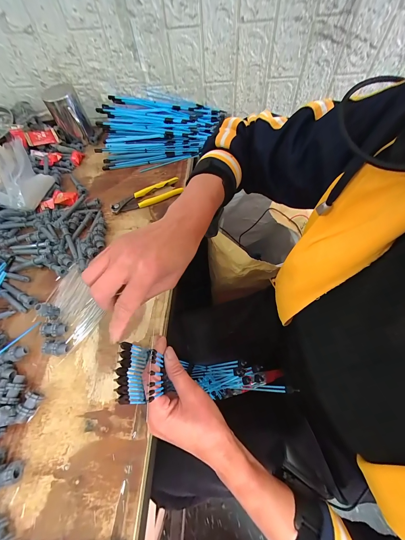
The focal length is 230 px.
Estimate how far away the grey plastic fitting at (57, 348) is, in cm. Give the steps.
Edge pixels: (42, 347), (69, 348)
Actual size parallel to the image plane ≈ 4.3 cm
Size in the image = √((69 - 42)² + (348 - 347)²) = 27 px
Depth = focal length × actual size / size in the image = 230 × 4.3 / 27 = 36.6 cm
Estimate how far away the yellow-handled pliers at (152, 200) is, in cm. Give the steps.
Edge pixels: (110, 206), (178, 180)
Actual size parallel to the image plane ≈ 16.4 cm
Size in the image = √((178 - 110)² + (206 - 180)²) = 73 px
Depth = focal length × actual size / size in the image = 230 × 16.4 / 73 = 51.7 cm
